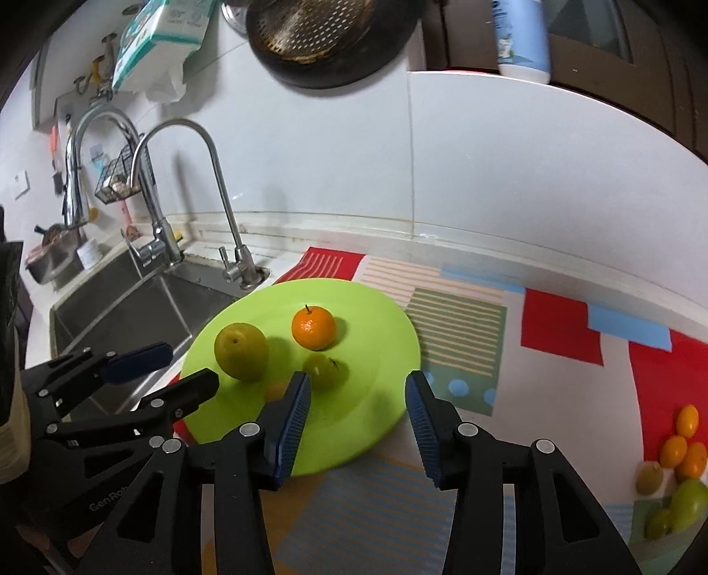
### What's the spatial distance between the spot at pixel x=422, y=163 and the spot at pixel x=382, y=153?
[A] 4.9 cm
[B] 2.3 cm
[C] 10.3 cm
A

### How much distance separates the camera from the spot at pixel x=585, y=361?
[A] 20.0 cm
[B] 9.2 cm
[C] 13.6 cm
A

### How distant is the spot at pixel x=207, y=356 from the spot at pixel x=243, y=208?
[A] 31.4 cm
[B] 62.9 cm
A

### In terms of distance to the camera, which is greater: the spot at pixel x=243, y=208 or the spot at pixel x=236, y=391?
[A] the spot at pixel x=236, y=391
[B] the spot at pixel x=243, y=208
B

